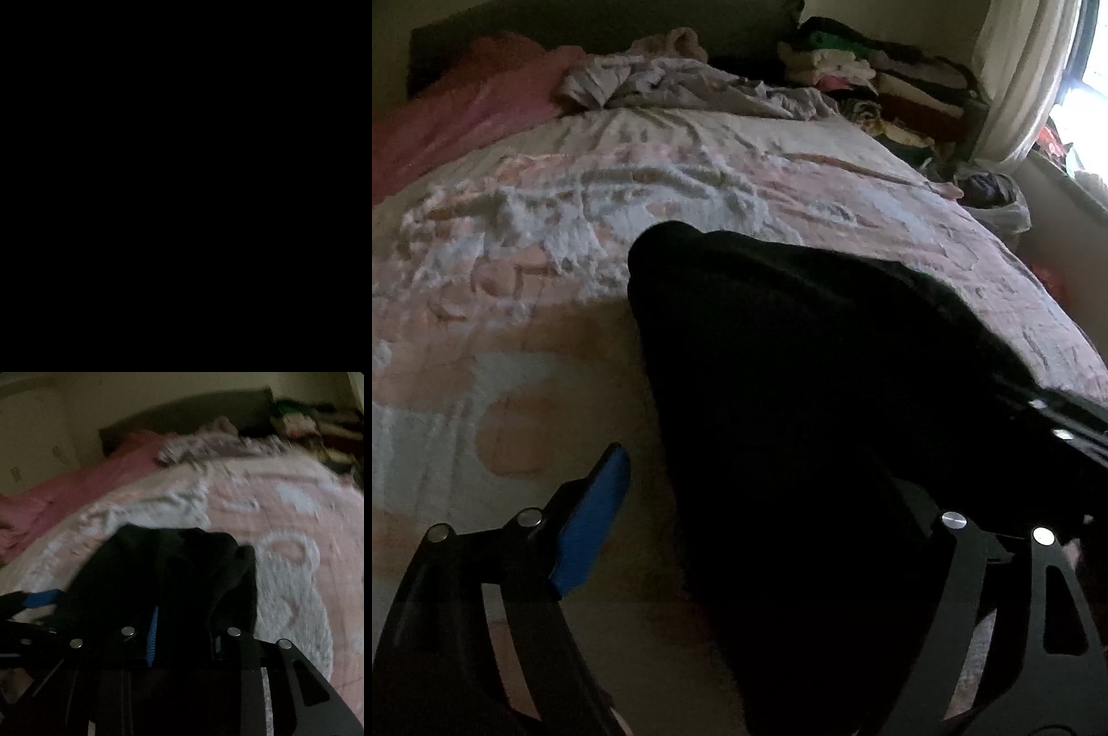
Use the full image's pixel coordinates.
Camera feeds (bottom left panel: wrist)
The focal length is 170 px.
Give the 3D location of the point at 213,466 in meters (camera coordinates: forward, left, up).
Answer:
(0.619, -0.125, 0.352)

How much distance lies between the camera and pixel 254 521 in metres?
0.269

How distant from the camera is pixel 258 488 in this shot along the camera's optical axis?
374mm

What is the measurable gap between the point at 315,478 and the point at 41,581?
0.788 meters

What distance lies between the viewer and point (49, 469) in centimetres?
169.5

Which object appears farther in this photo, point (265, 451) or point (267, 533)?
point (265, 451)

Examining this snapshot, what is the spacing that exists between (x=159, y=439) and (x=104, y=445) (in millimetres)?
1040

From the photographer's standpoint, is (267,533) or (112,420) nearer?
(267,533)

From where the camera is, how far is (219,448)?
2.323ft

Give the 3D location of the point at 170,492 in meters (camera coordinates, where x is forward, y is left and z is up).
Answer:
(0.459, 0.032, 0.173)

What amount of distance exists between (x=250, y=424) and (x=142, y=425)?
1166 mm

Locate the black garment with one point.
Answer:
[182, 567]

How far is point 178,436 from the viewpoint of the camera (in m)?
1.347

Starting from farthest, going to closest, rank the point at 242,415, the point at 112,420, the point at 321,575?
1. the point at 112,420
2. the point at 242,415
3. the point at 321,575

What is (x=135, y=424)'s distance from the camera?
5.009ft

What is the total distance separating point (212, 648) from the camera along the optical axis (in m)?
0.071

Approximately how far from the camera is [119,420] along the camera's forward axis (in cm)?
158.9

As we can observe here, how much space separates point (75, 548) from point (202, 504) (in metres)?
0.302
